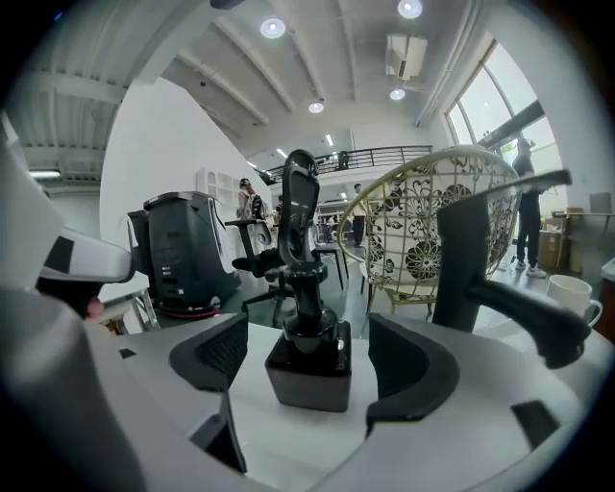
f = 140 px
What's the distance to the surface at column 362, row 147 from the camera position?
It's 4.72 meters away.
What depth would a depth sensor at the camera report for the surface at column 258, row 306?
That's 1.17 meters.
Pick the farther one: the surface at column 333, row 296 or the surface at column 212, row 147.
The farther one is the surface at column 212, row 147.
Estimate the real-world distance between the surface at column 212, row 147 and the surface at column 260, row 207.
Approximately 1.90 meters.
In terms of distance to the camera, which is greater: the surface at column 260, row 207 or the surface at column 395, row 119?
Probably the surface at column 395, row 119.
please estimate depth for the surface at column 251, row 207
Somewhere near 2.12 meters.
